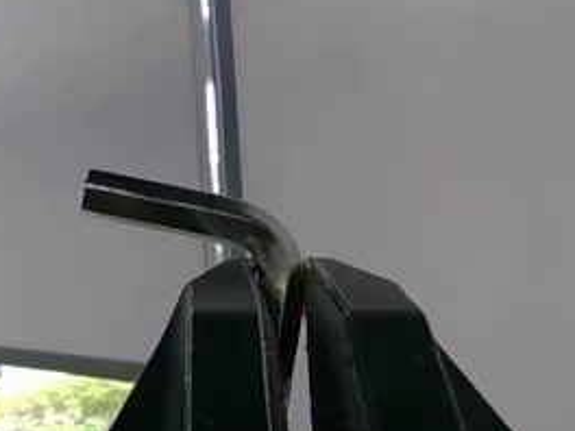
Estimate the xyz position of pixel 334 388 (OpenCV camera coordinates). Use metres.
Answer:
(0.004, 0.016, 0.078)

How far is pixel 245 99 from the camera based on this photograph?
0.83m

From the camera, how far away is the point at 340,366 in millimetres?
77

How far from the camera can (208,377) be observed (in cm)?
6.9

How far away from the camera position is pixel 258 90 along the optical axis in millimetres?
826

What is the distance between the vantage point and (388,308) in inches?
3.19

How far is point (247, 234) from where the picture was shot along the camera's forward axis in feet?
0.32

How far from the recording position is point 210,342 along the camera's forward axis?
0.239ft

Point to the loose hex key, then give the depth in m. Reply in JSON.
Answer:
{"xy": [173, 205], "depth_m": 0.102}

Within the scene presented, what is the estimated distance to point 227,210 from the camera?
100 mm
